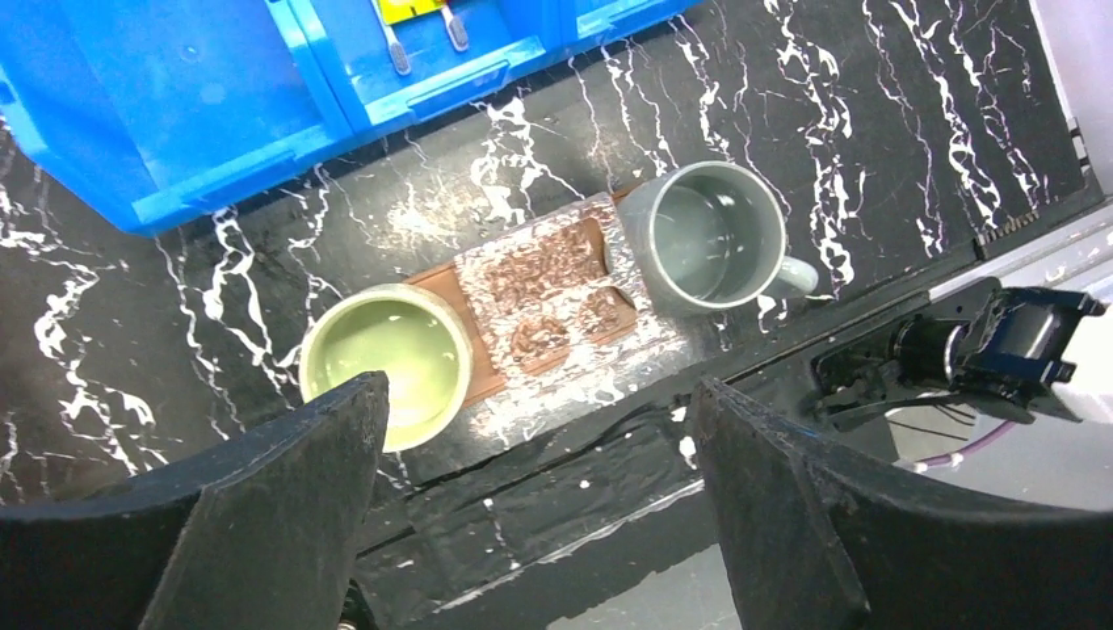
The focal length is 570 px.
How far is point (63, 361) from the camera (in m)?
0.387
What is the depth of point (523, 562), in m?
0.448
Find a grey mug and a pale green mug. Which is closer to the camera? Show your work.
Grey mug: pixel (701, 217), depth ≈ 42.9 cm
Pale green mug: pixel (391, 331), depth ≈ 38.8 cm
Compare the depths: 38.8 < 42.9
Answer: pale green mug
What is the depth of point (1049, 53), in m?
0.522
